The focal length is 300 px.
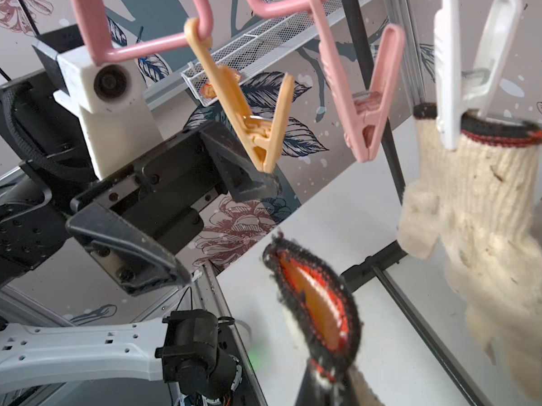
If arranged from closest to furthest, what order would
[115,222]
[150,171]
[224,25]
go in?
[115,222] < [150,171] < [224,25]

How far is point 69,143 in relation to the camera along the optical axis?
280 millimetres

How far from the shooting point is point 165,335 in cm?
45.9

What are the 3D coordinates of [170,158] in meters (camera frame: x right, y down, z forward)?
(-0.073, -0.032, 0.248)

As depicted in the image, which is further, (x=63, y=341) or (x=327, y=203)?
(x=327, y=203)

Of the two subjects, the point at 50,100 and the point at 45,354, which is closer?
the point at 50,100

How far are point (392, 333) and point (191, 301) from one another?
46.7cm

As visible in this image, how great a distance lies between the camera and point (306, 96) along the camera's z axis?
0.754 m

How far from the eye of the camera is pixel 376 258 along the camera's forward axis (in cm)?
51.3

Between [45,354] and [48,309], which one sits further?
[48,309]

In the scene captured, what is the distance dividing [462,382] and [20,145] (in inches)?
19.62

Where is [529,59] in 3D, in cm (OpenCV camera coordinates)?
(52.9, -27.6, 54.0)

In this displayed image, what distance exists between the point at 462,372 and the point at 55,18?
0.786 metres

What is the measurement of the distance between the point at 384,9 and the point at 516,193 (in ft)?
2.542

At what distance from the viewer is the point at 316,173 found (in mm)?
838

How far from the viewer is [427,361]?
0.386m

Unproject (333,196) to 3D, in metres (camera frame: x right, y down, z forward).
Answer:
(0.159, -0.014, 0.736)

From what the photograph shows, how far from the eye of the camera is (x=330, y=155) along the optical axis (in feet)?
2.740

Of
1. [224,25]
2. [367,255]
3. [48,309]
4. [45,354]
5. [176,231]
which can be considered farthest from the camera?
[48,309]

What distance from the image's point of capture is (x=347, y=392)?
7.5 centimetres

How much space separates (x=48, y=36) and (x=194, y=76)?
0.415 m

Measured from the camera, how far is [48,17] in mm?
556

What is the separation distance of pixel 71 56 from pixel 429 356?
0.468m
